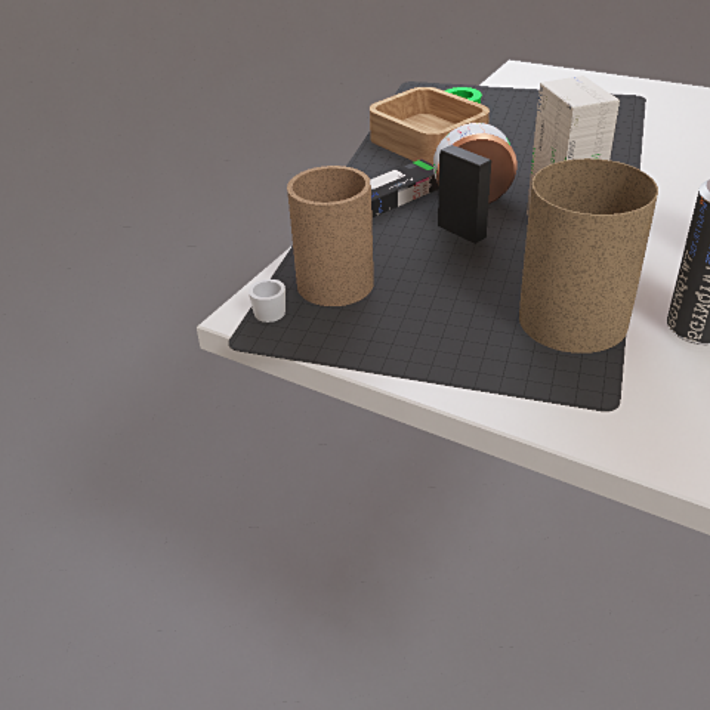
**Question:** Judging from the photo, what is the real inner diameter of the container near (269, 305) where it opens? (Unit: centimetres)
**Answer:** 2.6 centimeters

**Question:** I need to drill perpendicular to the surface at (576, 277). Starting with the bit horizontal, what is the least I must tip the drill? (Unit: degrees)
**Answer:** 0 deg

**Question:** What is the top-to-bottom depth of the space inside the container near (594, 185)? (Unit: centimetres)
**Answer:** 12.5 centimeters

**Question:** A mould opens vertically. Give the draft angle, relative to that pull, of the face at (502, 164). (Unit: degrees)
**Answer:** 0 deg

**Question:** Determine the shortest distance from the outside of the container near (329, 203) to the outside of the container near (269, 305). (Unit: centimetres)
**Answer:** 2.1 centimeters

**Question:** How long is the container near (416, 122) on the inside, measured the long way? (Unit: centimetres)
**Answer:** 11.0 centimeters

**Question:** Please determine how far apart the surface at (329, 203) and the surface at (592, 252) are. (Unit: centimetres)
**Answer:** 22.0 centimeters

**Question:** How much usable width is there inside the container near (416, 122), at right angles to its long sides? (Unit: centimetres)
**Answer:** 9.2 centimeters

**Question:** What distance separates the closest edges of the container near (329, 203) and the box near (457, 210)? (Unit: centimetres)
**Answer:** 11.0 centimeters

